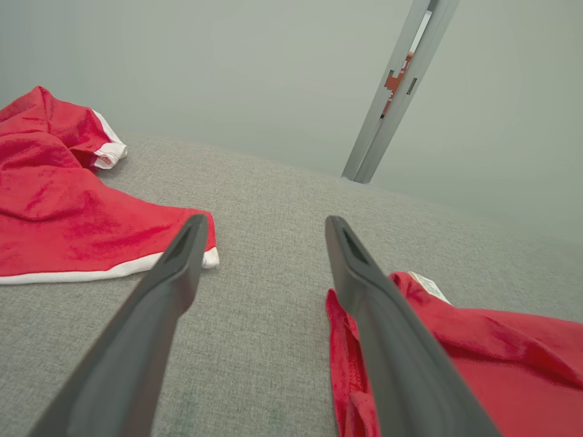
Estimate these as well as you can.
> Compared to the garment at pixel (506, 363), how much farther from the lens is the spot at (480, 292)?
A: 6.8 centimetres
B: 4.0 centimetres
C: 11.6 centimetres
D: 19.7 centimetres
A
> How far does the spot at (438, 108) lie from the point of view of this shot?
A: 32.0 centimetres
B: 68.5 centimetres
B
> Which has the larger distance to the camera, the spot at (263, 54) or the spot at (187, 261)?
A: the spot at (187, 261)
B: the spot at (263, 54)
B
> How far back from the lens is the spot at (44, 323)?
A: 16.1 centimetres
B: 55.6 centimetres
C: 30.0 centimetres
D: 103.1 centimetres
A
